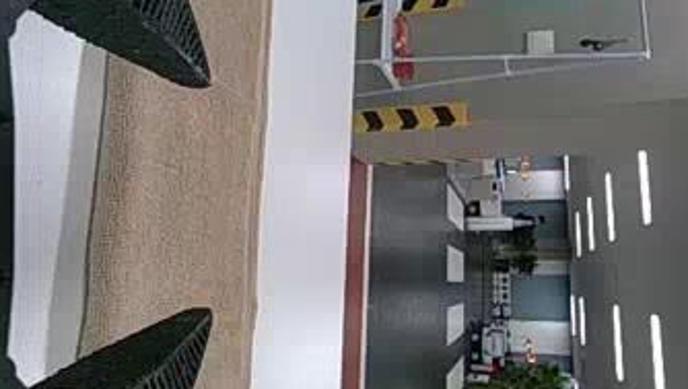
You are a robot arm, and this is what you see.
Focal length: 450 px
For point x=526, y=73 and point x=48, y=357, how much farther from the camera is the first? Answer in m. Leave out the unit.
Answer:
1.69
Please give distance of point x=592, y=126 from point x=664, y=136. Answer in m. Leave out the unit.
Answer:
0.45
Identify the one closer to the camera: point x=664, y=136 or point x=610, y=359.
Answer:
point x=664, y=136
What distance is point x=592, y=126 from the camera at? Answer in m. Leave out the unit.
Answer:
2.17
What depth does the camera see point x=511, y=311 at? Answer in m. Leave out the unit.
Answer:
12.53
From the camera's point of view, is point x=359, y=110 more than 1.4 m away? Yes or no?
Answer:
Yes.
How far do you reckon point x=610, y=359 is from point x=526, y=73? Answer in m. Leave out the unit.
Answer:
7.78
